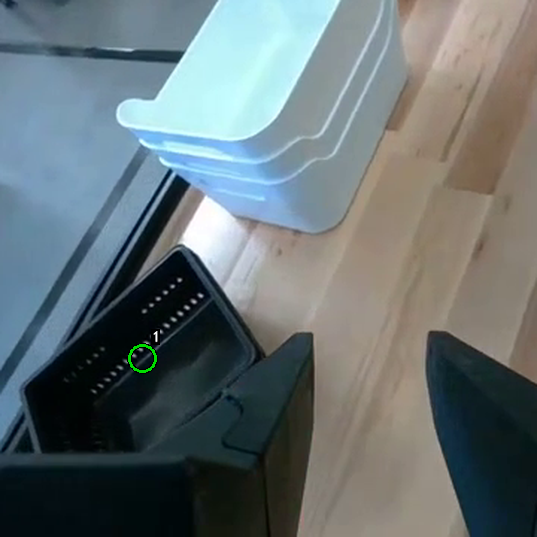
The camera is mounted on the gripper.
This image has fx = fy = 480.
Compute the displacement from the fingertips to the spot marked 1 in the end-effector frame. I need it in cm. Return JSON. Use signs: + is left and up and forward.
{"left_cm": 16.2, "up_cm": -14.0, "forward_cm": 24.0}
